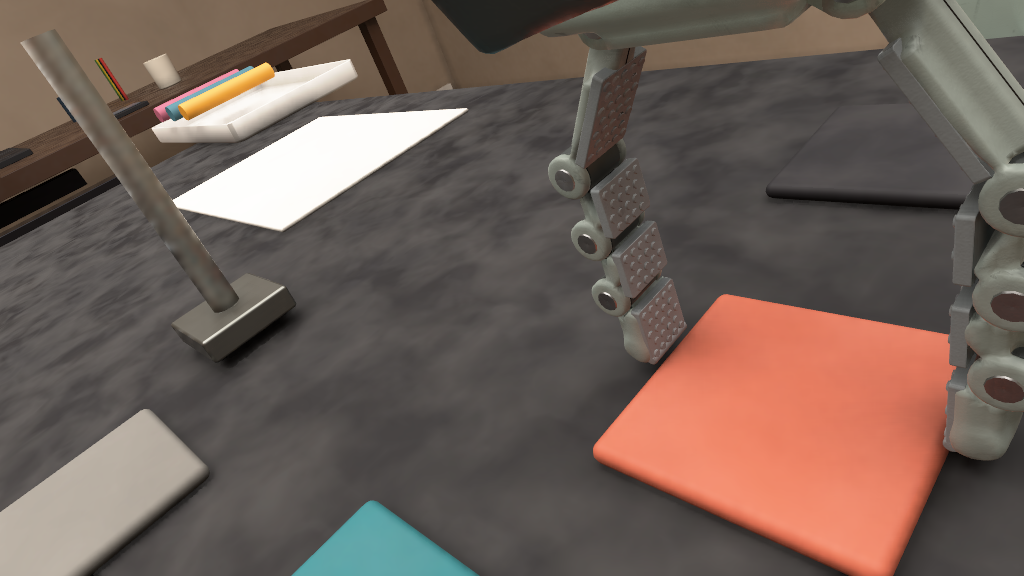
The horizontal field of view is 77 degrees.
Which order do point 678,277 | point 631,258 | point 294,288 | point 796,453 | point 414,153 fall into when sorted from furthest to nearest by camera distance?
point 414,153 > point 294,288 > point 678,277 > point 631,258 > point 796,453

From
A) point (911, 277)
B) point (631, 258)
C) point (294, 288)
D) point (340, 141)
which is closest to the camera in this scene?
point (631, 258)

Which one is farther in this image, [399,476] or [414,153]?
[414,153]

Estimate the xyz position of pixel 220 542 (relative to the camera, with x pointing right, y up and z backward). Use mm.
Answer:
(-111, -97, -247)

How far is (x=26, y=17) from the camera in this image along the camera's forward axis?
8.150ft

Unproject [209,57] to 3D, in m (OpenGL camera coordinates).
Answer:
(-1.243, 0.947, -2.669)

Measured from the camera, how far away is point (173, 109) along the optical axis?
3.191 ft

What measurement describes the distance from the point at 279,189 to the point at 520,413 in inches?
17.83

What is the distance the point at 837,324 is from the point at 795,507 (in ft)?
0.248

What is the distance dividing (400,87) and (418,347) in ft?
7.329

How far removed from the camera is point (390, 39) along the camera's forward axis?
3562 mm

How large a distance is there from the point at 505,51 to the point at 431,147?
3103mm

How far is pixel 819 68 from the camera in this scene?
0.424m

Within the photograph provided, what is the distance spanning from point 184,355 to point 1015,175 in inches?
15.99

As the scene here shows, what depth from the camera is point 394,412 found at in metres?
0.277

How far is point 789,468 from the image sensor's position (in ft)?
0.593

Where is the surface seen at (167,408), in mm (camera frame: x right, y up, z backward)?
(-184, -65, -348)

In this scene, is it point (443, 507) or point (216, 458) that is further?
point (216, 458)

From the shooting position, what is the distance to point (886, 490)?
166 mm

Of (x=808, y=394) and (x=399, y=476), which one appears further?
(x=399, y=476)

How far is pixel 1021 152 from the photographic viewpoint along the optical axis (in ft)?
0.403

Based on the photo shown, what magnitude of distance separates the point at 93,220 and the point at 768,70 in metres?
0.789

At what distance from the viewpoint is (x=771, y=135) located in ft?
1.210
